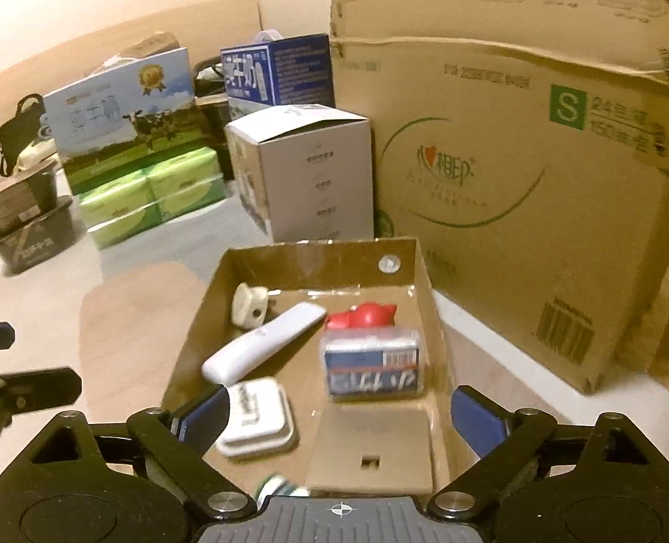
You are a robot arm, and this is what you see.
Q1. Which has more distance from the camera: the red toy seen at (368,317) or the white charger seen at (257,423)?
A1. red toy

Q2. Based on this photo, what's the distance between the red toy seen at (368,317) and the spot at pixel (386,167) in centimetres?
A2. 17.7

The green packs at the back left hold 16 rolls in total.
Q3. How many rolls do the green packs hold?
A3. The green packs hold 16 rolls in total.

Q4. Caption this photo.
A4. A robot gripper faces an open box of small household items on a cluttered table.

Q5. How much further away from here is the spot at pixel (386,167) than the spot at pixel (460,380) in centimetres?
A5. 9.6

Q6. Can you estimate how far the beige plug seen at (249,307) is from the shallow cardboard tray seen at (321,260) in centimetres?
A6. 9.8

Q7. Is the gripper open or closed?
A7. Open

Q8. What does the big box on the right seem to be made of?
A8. Brown corrugated cardboard

